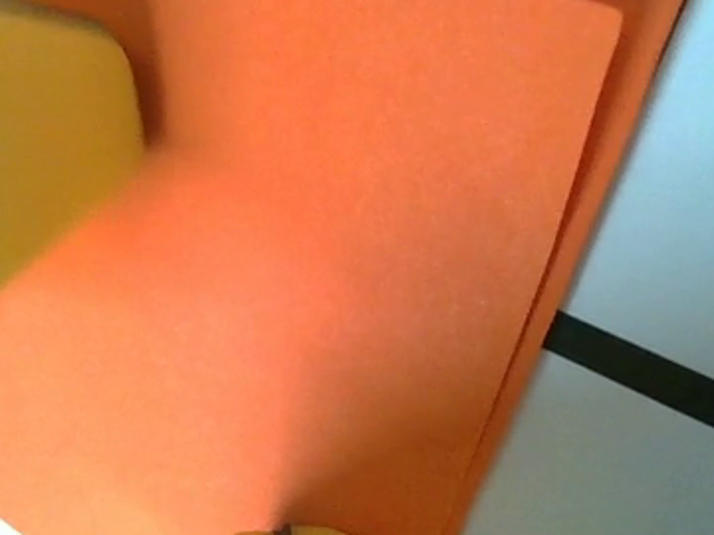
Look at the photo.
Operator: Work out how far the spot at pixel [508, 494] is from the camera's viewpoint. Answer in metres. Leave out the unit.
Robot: 0.080
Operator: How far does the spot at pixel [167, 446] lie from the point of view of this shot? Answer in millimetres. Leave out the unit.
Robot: 99
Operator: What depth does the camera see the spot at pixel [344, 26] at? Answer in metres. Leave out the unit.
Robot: 0.077
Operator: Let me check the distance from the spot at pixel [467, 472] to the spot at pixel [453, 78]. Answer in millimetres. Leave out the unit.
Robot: 39
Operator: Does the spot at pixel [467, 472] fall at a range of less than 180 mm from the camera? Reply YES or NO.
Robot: YES
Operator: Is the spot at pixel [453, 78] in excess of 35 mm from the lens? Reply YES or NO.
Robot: YES
